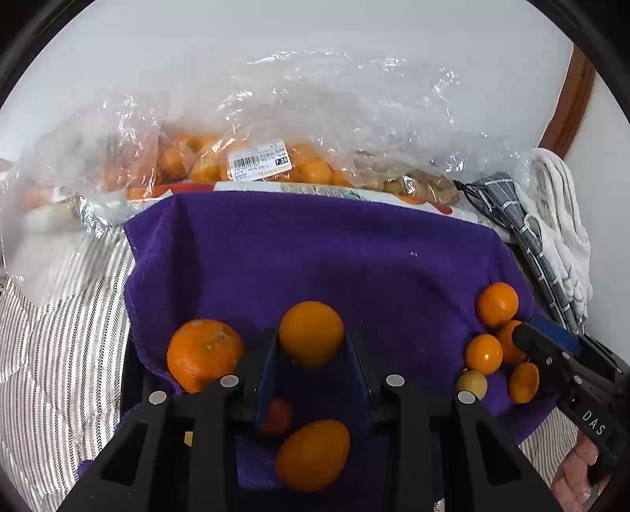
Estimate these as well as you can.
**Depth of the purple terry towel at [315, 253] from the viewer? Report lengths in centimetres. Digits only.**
18.1

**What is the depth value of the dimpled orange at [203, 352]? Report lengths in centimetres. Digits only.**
9.6

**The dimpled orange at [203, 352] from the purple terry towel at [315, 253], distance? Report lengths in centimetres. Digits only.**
11.1

